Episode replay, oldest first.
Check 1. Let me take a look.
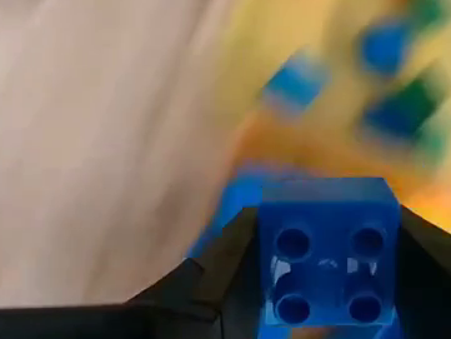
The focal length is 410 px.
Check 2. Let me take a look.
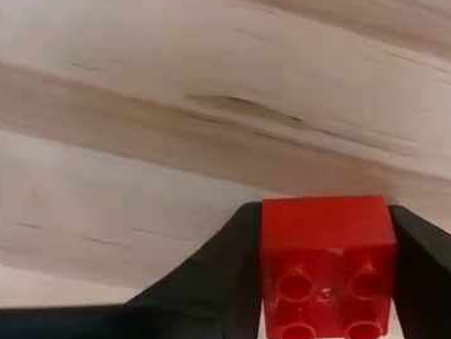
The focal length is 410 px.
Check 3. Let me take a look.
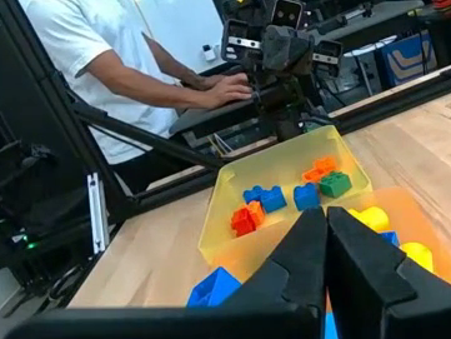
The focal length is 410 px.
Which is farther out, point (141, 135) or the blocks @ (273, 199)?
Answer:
point (141, 135)
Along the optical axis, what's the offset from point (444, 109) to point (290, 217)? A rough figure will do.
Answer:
-10 cm
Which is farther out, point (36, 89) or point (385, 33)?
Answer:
point (385, 33)
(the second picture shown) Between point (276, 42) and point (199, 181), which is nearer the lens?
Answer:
point (276, 42)
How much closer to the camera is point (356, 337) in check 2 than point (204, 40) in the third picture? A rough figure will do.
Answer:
318 cm
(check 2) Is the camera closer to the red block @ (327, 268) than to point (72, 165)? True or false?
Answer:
true
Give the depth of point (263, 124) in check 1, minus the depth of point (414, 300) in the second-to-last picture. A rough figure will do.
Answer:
20 cm
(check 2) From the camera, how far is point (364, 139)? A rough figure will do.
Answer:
10 cm
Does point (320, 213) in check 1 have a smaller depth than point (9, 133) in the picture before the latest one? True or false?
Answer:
true
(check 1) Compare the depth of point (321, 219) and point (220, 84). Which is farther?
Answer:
point (220, 84)
